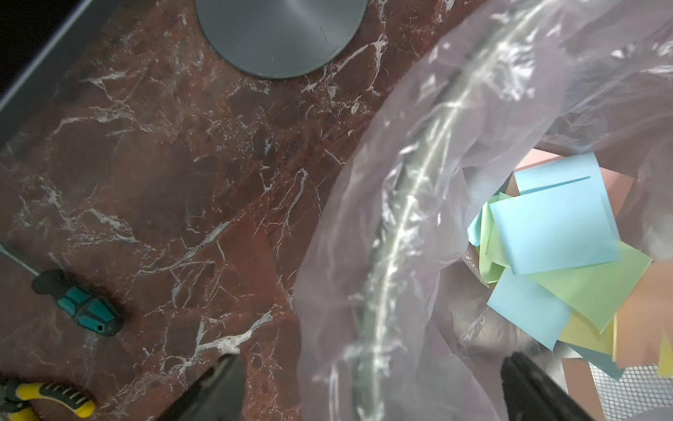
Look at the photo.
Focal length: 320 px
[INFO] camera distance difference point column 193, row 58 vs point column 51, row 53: 18.8 centimeters
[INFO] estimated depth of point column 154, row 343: 38.0 centimeters
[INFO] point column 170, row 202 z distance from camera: 38.1 centimeters
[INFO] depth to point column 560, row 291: 21.2 centimeters
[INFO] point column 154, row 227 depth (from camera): 38.3 centimeters
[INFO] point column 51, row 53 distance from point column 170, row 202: 20.5 centimeters
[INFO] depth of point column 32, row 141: 40.9 centimeters
